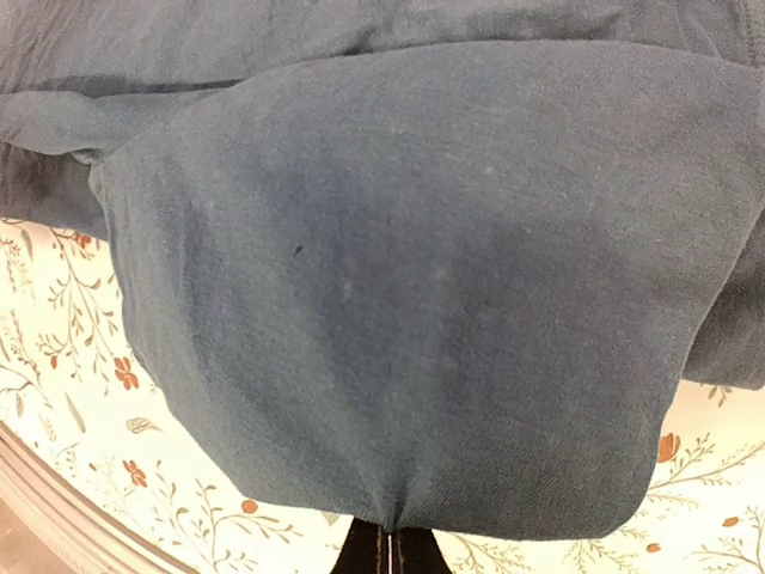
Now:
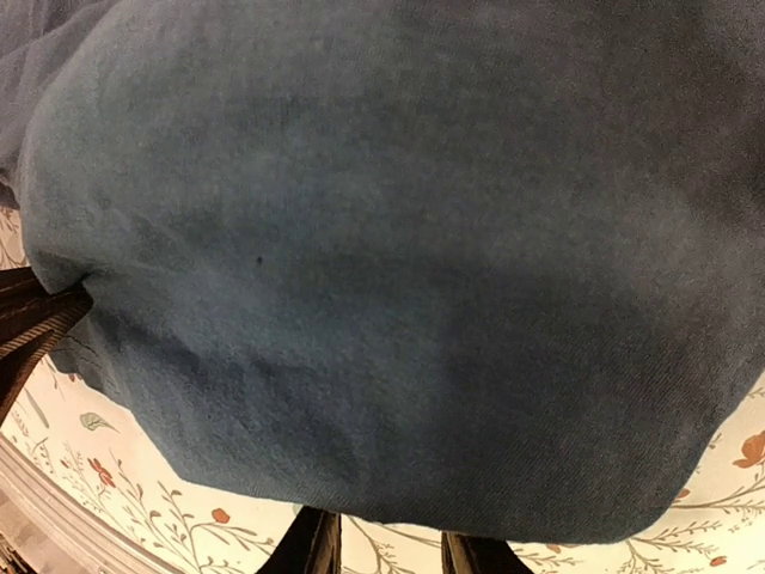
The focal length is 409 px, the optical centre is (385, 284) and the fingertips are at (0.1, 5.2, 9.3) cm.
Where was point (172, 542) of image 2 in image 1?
[193, 538]
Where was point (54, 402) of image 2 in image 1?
[99, 408]
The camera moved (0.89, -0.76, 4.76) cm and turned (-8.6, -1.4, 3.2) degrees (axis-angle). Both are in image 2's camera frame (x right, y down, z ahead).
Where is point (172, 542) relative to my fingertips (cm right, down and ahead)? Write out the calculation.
In image 1: (193, 538)
Lens distortion: large, but it has little effect on this depth
Corrected for the turn = (193, 538) rotated by (8.6, 1.4, -3.2) degrees = (231, 466)
Disparity in y = 466 - 542 = -76 px
Pixels from centre = 466 - 284 = 182 px
Depth = (focal length × move down - pixels from centre × move ahead) / disparity = (409 × (-0.76) - 182 × 4.76) / (-76) = (-310.84 - 866.32) / (-76) = -1177.16 / (-76) = 15.5 cm
Right of the camera ≈ -10.5 cm
Down from the camera ≈ 12.7 cm
From the fingertips = (right, down, depth) - fingertips = (-10.5, 12.7, 15.5) - (0.1, 5.2, 9.3) = (-10.6, 7.5, 6.2) cm
Is that point where the fingertips would close? no
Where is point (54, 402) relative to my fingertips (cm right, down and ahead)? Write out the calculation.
In image 1: (99, 408)
Lens distortion: too large to triangulate
Estimated depth ≈ 14.6 cm
Right of the camera ≈ -15.9 cm
Down from the camera ≈ 5.7 cm
From the fingertips = (right, down, depth) - fingertips = (-15.9, 5.7, 14.6) - (0.1, 5.2, 9.3) = (-16.0, 0.5, 5.3) cm
Is that point where the fingertips would close? no
